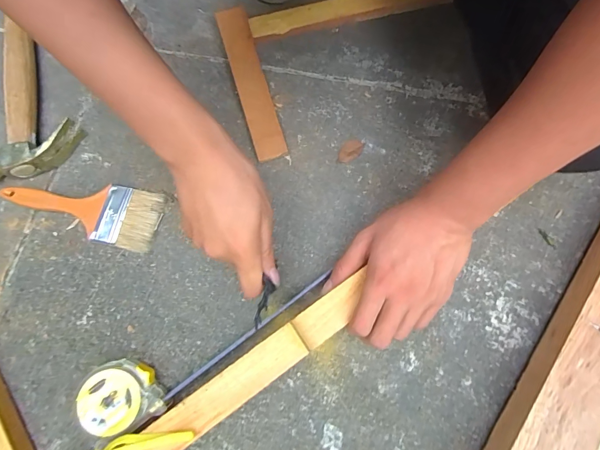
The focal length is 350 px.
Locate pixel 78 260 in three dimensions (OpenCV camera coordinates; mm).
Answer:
(-251, 40, 393)

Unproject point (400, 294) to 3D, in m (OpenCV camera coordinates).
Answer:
(0.086, 0.059, 0.298)

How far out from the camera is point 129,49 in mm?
238

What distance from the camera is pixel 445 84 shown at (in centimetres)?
44.4

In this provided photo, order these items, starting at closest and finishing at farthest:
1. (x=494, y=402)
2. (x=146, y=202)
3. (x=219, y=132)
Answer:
(x=219, y=132)
(x=494, y=402)
(x=146, y=202)

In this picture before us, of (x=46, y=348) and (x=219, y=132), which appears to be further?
(x=46, y=348)

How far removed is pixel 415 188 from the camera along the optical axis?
40.4cm

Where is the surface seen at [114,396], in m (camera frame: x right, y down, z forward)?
(-0.171, 0.158, 0.320)

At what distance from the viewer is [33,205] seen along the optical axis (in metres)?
0.407

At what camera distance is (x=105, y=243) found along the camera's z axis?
387 mm

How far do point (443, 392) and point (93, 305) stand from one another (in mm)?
372

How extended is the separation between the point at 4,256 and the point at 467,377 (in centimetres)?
52.1

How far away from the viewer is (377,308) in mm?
301

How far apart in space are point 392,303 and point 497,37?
296 millimetres

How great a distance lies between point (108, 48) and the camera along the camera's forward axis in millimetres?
230

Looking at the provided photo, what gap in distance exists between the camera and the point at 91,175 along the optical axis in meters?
0.422

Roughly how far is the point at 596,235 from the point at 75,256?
56.9cm

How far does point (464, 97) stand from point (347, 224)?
226mm

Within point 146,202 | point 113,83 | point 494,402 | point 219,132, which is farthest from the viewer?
point 146,202

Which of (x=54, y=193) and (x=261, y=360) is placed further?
(x=54, y=193)

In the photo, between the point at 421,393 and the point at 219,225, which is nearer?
the point at 219,225

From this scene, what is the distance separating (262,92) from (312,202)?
0.154 meters

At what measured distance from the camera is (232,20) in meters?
0.457
